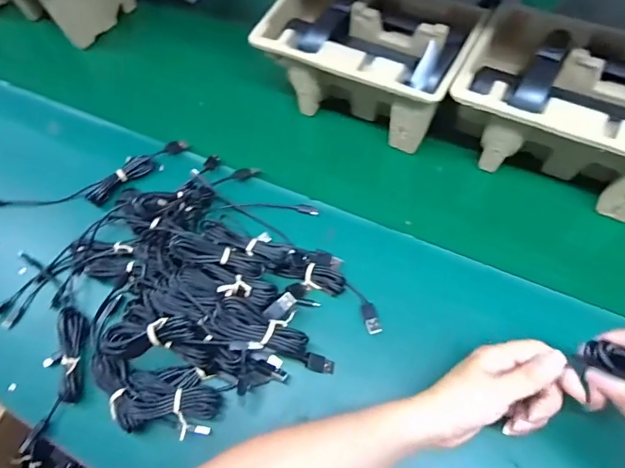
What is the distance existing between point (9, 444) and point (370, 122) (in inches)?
31.39

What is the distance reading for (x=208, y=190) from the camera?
47.6 cm

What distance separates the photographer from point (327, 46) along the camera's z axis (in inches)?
18.04

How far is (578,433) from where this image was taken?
37.6 cm

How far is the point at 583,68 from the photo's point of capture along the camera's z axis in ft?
1.463

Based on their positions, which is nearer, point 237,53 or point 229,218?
point 229,218

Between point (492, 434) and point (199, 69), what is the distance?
813mm

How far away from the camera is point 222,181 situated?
486 mm

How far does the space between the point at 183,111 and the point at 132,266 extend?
566 mm

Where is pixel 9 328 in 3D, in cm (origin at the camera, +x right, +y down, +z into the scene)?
(-33.2, 10.4, 43.4)

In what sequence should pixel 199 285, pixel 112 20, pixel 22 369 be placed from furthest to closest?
pixel 112 20
pixel 22 369
pixel 199 285

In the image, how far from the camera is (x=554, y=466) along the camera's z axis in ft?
1.214

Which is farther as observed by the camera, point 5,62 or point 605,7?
point 5,62

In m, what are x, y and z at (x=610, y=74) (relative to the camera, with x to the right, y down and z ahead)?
(0.313, -0.169, 0.478)

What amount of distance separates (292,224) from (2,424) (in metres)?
0.623

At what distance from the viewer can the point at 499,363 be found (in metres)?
0.348

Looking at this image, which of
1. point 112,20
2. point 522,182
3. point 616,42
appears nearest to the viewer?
point 616,42

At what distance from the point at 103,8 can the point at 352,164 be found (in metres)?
0.457

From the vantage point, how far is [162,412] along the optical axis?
374mm

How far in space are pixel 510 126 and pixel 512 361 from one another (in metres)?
0.231

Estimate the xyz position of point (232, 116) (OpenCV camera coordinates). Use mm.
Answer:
(-193, -280, 993)

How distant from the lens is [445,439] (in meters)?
0.336
